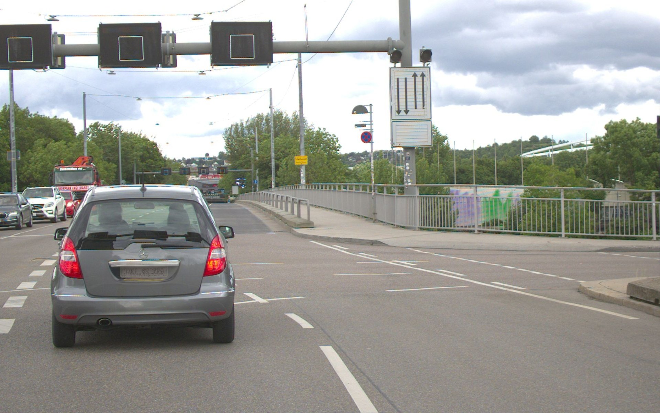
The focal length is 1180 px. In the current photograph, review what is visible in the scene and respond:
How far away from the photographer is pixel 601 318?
45.0 ft

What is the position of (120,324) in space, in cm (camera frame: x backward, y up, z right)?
(-1043, -107, -183)

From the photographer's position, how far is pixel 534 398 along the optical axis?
865cm

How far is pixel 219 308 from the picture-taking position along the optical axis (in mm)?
10640

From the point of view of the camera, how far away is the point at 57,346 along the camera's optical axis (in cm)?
1074

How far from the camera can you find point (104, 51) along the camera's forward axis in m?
34.8

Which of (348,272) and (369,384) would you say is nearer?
(369,384)

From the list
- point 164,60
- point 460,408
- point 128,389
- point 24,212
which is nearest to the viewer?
point 460,408

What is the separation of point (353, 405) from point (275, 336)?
3.74 metres

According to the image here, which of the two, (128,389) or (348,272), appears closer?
(128,389)

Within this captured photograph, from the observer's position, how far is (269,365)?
1023cm

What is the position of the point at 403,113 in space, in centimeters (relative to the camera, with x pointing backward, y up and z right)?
(-3540, 266, 228)

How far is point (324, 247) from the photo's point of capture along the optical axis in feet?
97.2

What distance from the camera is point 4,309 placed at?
15119 millimetres

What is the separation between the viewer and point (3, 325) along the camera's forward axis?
13292 mm

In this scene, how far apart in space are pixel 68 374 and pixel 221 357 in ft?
4.94

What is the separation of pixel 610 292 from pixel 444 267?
6404 millimetres

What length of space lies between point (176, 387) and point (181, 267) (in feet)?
5.41

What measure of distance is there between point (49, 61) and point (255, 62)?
599 cm

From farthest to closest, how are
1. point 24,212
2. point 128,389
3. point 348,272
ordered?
point 24,212 → point 348,272 → point 128,389

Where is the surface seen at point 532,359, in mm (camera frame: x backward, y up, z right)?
(-10618, -1403, 1851)

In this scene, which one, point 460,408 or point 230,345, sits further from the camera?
point 230,345

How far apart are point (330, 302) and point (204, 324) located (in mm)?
5311
